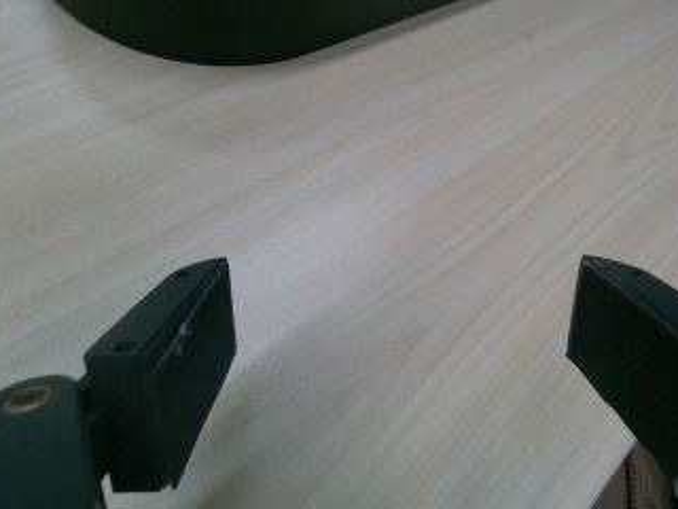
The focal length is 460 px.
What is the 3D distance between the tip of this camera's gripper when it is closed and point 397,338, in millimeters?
38

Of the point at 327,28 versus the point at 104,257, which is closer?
the point at 104,257

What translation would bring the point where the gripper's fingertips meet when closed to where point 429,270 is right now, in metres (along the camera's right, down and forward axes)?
(0.017, -0.002, 0.046)

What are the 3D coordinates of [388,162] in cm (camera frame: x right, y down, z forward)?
(2.0, -3.6, 17.8)

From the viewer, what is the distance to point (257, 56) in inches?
7.28

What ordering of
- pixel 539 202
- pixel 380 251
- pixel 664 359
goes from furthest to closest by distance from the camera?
pixel 539 202 > pixel 380 251 > pixel 664 359

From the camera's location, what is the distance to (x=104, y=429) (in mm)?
67

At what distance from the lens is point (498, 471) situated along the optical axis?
132mm

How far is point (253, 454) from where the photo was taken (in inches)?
4.86

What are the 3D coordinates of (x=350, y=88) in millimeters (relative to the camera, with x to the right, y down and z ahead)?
(5, -70, 193)

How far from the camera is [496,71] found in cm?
21.6

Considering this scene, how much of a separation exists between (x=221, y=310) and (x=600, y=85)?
0.227m

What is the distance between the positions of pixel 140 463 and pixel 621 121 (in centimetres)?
24.3

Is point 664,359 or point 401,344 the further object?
point 401,344

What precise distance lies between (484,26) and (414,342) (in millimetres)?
175

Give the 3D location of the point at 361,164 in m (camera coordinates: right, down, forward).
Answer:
(0.009, -0.034, 0.175)

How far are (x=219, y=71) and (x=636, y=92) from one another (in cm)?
20.7

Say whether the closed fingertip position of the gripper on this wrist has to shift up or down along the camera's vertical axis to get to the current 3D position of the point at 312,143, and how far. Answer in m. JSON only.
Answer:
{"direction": "up", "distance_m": 0.050}

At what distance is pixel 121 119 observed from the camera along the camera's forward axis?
165 mm

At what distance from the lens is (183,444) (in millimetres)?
75

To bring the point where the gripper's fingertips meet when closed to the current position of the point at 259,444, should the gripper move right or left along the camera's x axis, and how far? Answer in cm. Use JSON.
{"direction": "left", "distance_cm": 3.6}

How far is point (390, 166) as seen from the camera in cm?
17.7

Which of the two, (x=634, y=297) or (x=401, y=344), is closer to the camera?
(x=634, y=297)

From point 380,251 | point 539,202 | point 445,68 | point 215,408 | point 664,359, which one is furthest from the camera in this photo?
point 445,68

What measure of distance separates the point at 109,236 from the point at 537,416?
0.474 feet

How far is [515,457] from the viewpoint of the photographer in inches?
5.30

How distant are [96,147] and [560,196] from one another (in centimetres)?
17.6
